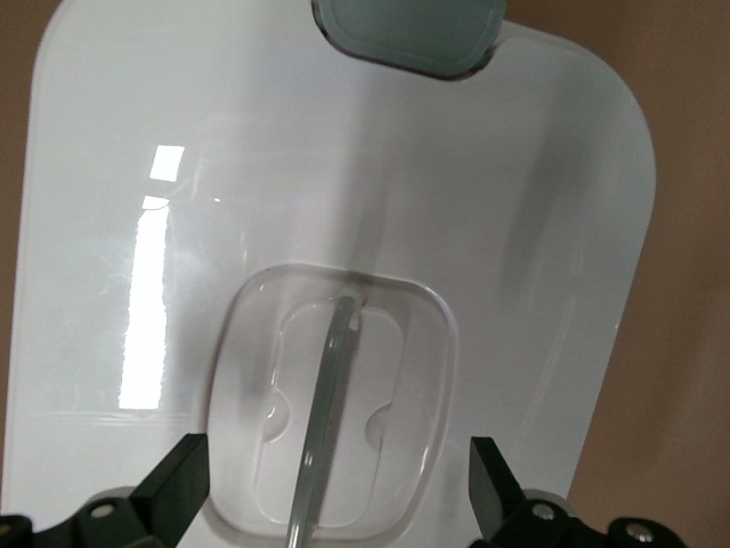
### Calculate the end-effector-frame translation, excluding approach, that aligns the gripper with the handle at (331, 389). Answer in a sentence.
Correction is 0.2 inches left and 0.5 inches up.

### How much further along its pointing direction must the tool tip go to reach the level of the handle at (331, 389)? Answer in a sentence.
The handle at (331, 389) is 1.0 inches ahead.

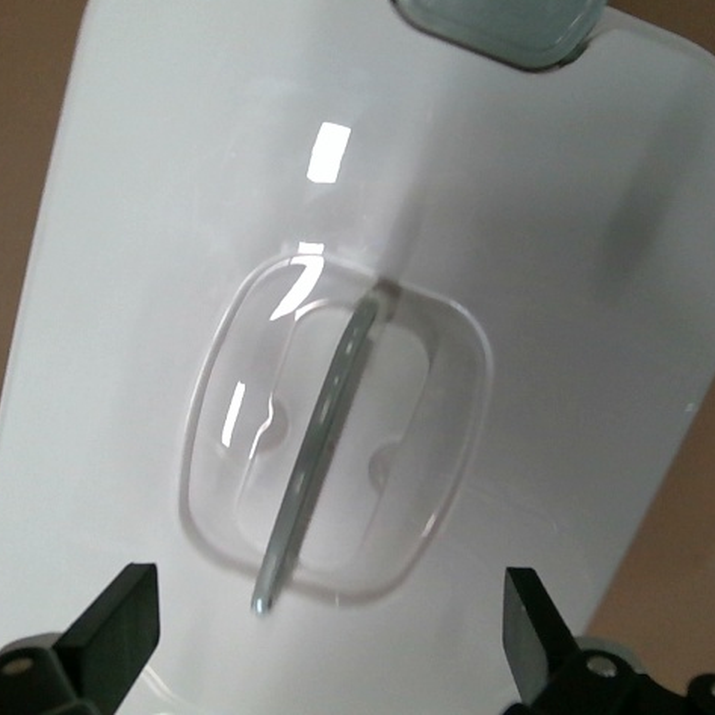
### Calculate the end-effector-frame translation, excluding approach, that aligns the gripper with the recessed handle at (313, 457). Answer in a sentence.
Correction is 0.5 inches left and 0.5 inches up.

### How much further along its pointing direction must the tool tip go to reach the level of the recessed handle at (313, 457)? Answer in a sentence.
The recessed handle at (313, 457) is 3.3 inches ahead.

